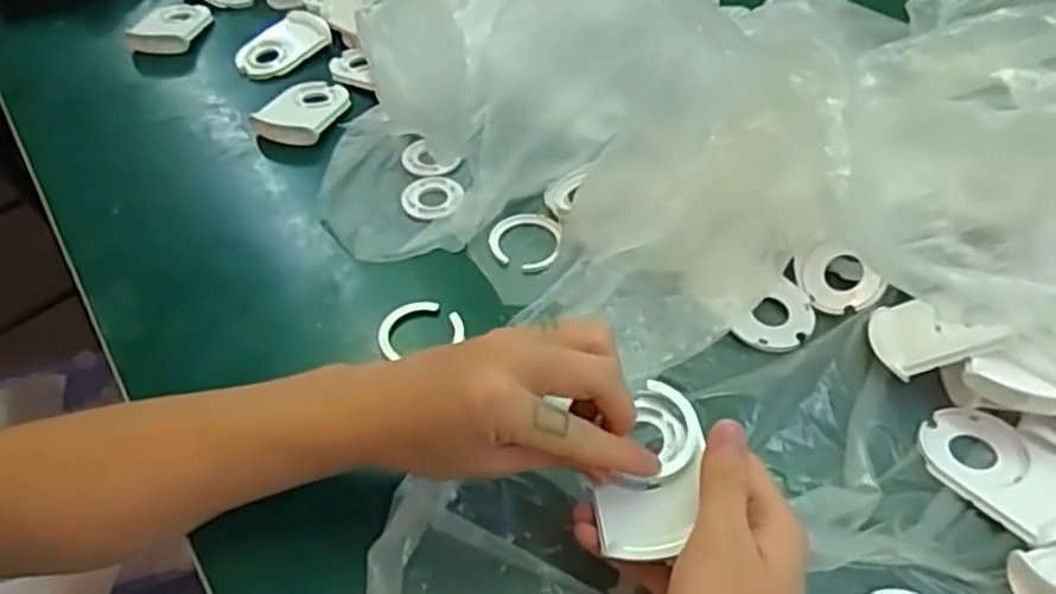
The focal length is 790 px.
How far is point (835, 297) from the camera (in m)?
0.488
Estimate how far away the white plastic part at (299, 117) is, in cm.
63.0
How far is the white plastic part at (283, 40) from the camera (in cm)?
69.6
